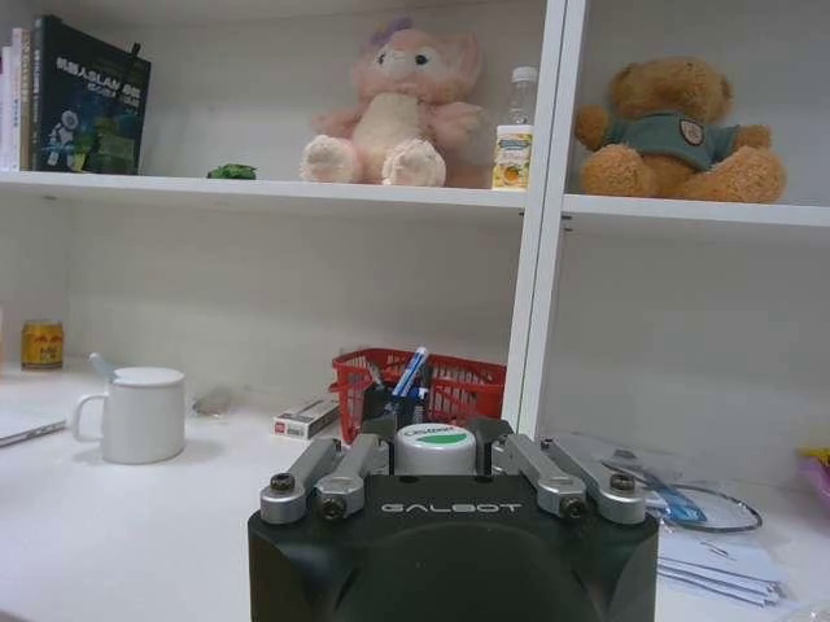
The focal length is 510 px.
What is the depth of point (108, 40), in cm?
100.1
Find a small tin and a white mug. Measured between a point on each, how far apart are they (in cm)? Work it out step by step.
Small tin: pixel (42, 344), depth ≈ 91.2 cm
White mug: pixel (143, 421), depth ≈ 57.6 cm
Difference in the image plane ≈ 36.7 cm
Depth difference = 91.2 - 57.6 = 33.6 cm
Straight-line distance = sqrt(difference in the image plane^2 + depth difference^2) = sqrt(36.7^2 + 33.6^2) = 49.8 cm
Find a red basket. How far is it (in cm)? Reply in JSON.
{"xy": [468, 388], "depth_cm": 62.9}
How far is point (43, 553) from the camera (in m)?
0.401
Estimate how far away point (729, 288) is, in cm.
69.2
